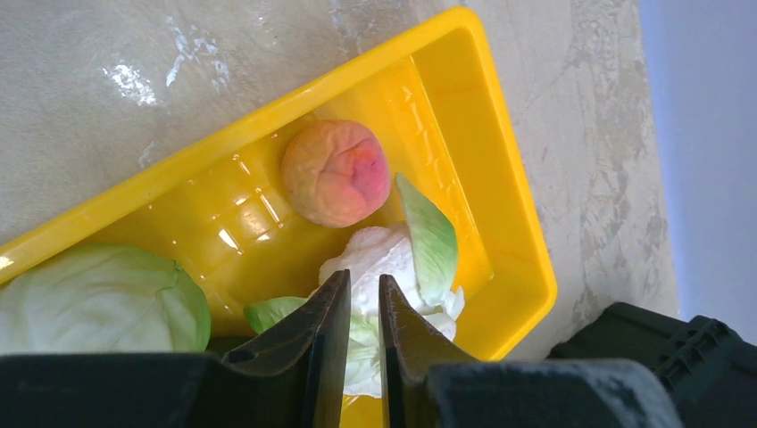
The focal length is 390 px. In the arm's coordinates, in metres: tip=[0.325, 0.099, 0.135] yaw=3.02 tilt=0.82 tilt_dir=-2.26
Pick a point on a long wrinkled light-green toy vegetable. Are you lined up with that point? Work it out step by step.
Long wrinkled light-green toy vegetable: pixel (408, 250)
Where the gripper would land if it went straight down: (277, 223)
Offset right in the image ≈ 0.056 m
Offset up in the image ≈ -0.008 m
Image right, in the arm's axes = (cos(yaw), sin(yaw)) = (cos(3.02), sin(3.02)) = (-0.993, 0.121)
Image up, in the arm's axes = (-sin(yaw), cos(yaw)) = (-0.121, -0.993)
Move = offset right × image right + offset up × image up = 0.056 × (-0.993, 0.121) + (-0.008) × (-0.121, -0.993) = (-0.055, 0.015) m
Target = tip + move = (0.325, 0.099) + (-0.055, 0.015) = (0.270, 0.114) m
Distance to move = √((-0.055)² + 0.015²) = 0.057 m
Lined up (within 0.02 m)? 0.057 ≥ 0.02, so no
